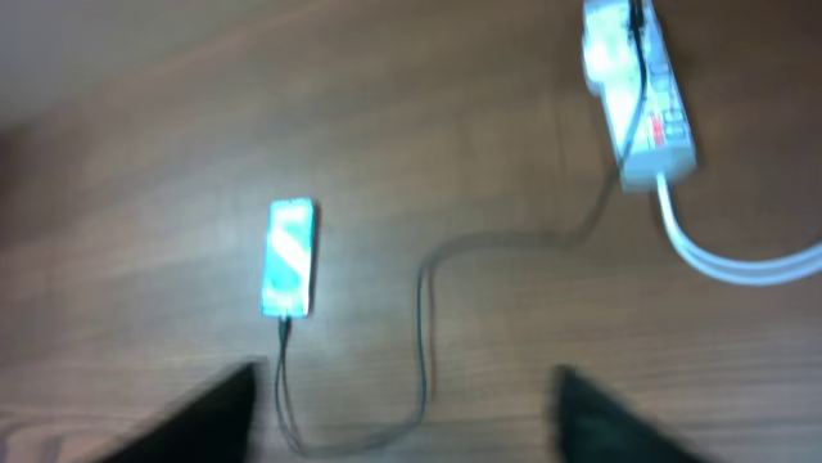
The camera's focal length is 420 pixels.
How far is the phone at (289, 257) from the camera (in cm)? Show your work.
Actual size ≈ 15.3 cm
Edge pixels: (285, 317), (293, 199)
Size in pixels = √((293 - 285)² + (317 - 199)²) = 118 px
Distance = focal length × actual size / size in pixels = 420 × 15.3 / 118 = 54.5 cm
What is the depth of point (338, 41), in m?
0.601
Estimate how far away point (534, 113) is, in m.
0.472
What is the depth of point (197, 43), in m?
0.712
